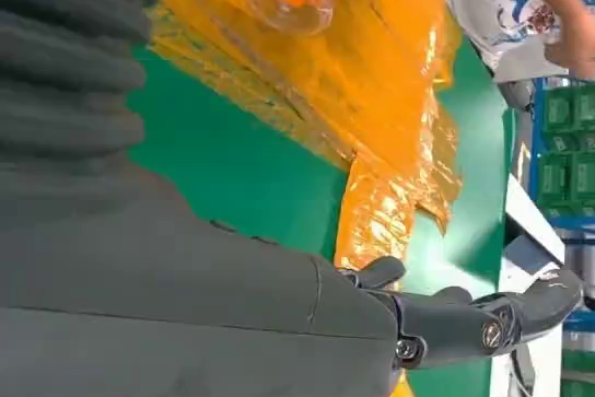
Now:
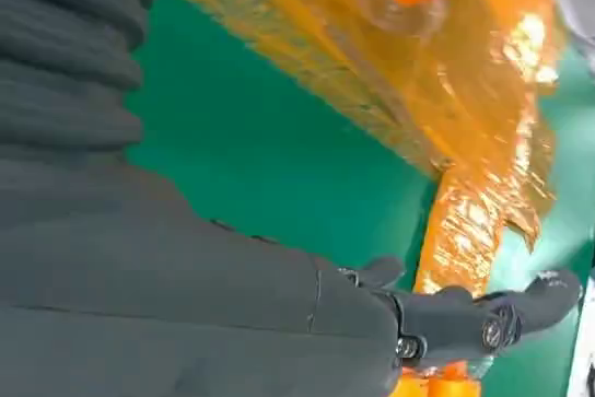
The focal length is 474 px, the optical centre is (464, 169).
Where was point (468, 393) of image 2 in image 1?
hidden
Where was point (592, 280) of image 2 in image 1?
[505, 259]
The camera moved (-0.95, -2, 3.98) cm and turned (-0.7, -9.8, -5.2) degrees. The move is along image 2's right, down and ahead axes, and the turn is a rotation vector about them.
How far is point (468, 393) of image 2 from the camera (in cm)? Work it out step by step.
In image 1: hidden, so can't triangulate
Depth ≈ 36.7 cm
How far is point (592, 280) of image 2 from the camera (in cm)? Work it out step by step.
In image 1: (505, 259)
Lens distortion: small
With the camera's turn undone = (505, 259) rotated by (0.7, 9.8, 5.2) degrees = (580, 263)
Disparity in y = 263 - 280 = -17 px
Pixels from centre = 263 - 169 = 94 px
Depth = (focal length · move down - pixels from centre · move ahead) / disparity = (474 · (-2) - 94 · 3.98) / (-17) = (-948 - 374.12) / (-17) = -1322.12 / (-17) = 77.8 cm
